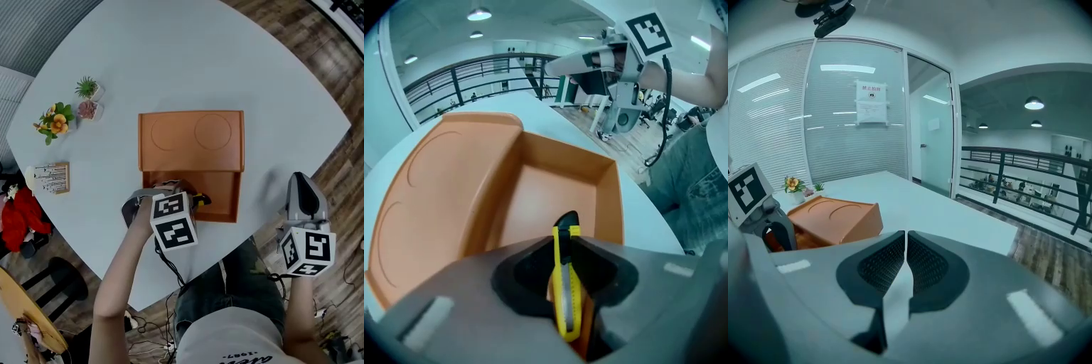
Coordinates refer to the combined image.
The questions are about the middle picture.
[INFO] camera-nearest of the spot at (630, 222) and the spot at (485, 199): The spot at (485, 199)
[INFO] the spot at (598, 100) vs the spot at (638, 150) nearer: The spot at (638, 150)
[INFO] camera depth of the spot at (497, 213): 12.1 cm
[INFO] distance camera to the spot at (507, 143): 10.3 cm
[INFO] dist the spot at (507, 143) to the spot at (569, 110): 233.6 cm
[INFO] the spot at (569, 110) range from camera: 190.2 cm
